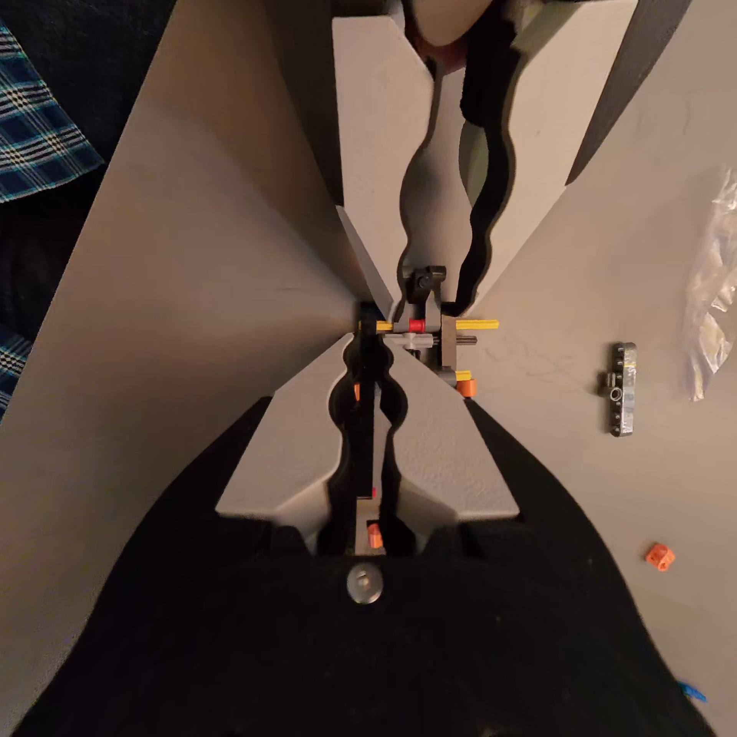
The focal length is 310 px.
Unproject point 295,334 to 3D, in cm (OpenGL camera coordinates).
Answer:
(-3.7, 1.7, -15.6)

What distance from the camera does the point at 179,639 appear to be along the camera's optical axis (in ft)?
0.142

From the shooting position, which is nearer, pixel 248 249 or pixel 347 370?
pixel 347 370

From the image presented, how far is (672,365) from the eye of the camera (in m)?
0.184

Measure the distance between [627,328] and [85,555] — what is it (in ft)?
1.049

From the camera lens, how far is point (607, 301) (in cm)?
17.3

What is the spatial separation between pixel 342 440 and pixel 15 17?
10.48 inches

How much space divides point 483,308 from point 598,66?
9.8cm

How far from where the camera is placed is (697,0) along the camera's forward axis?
0.497 ft

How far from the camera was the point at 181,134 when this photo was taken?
136mm

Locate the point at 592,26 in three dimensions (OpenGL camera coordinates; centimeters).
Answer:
(5.2, 8.0, -7.2)

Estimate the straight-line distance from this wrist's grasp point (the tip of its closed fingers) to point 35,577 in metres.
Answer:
0.212

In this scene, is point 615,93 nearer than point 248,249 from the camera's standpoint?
Yes

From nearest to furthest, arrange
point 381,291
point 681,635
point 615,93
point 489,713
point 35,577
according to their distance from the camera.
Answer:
point 489,713 → point 615,93 → point 381,291 → point 35,577 → point 681,635

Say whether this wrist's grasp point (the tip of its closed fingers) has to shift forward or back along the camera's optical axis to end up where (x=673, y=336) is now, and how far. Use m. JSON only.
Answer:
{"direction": "forward", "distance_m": 0.028}

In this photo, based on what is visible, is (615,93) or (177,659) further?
(615,93)

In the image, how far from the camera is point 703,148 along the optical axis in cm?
16.4

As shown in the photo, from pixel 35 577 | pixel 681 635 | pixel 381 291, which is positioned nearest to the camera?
pixel 381 291

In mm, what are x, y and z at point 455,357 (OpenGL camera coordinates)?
(44, 6, -156)

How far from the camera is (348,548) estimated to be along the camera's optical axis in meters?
0.178

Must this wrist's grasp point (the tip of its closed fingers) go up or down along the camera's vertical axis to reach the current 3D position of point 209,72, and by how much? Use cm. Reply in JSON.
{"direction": "up", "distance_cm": 11.3}

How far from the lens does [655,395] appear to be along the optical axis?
18.6 centimetres

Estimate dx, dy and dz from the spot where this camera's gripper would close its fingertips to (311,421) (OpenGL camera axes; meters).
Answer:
(-0.016, -0.030, 0.067)

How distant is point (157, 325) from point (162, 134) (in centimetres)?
8.3

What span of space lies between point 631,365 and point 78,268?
284mm

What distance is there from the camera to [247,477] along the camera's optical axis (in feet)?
0.231

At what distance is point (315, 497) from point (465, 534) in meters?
0.032
